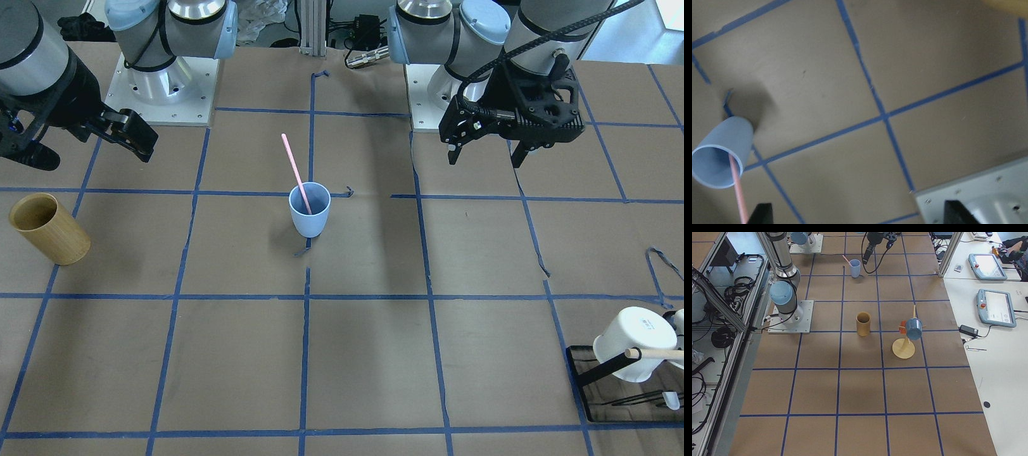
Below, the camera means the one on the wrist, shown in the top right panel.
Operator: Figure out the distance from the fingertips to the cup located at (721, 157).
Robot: 13.4 inches.
